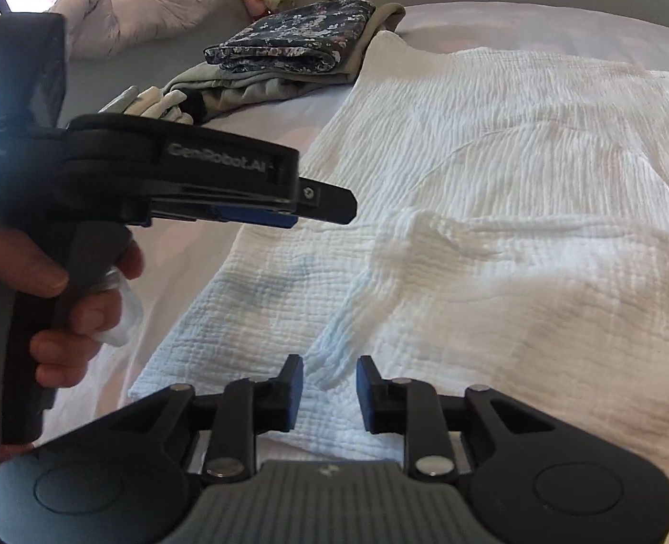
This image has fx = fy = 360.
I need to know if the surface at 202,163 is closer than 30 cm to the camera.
Yes
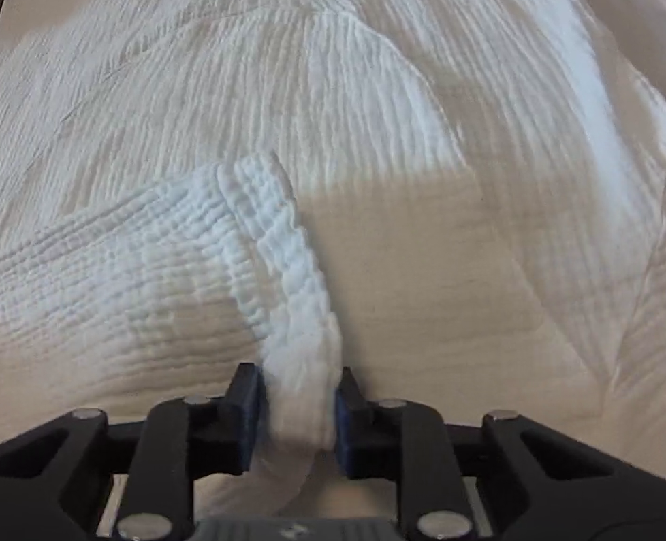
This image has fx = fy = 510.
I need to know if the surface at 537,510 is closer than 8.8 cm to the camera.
Yes
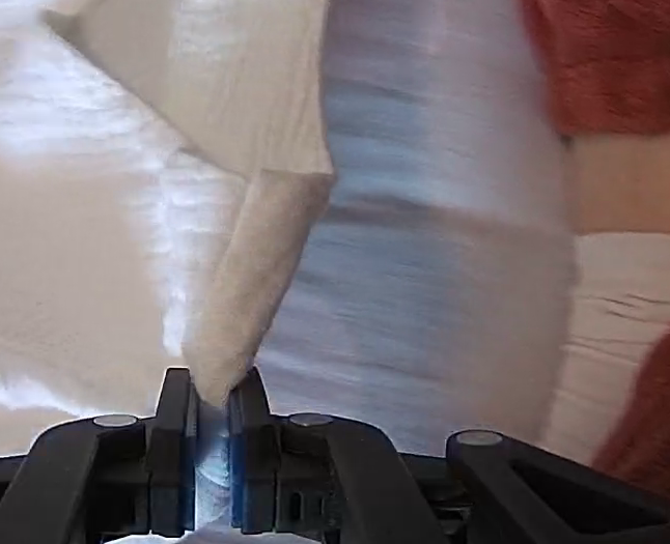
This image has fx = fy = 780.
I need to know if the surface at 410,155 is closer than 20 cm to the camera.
No
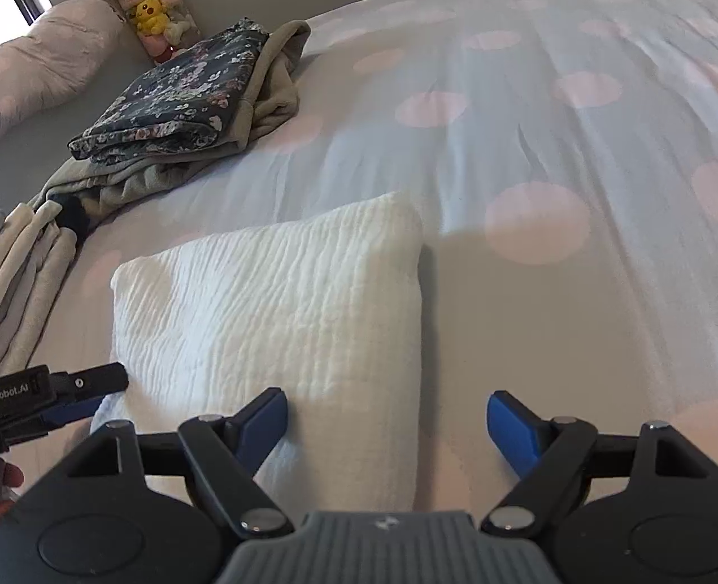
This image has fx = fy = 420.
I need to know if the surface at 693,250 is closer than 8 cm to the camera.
No
